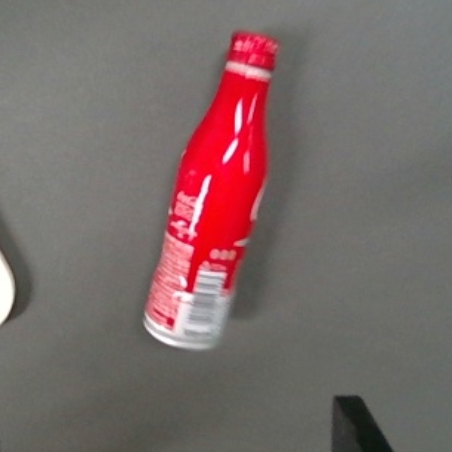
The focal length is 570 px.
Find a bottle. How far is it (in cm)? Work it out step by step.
Pixel: (222, 170)
Opposite edges: (179, 345), (256, 34)
Apparent size = sqrt((256 - 179)**2 + (345 - 34)**2) = 320 px
True size ~ 17.9 cm
Depth = focal length * true size / apparent size = 570 * 17.9 / 320 = 31.9 cm
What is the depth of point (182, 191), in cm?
31.4
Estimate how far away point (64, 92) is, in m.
0.347
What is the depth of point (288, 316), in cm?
36.9
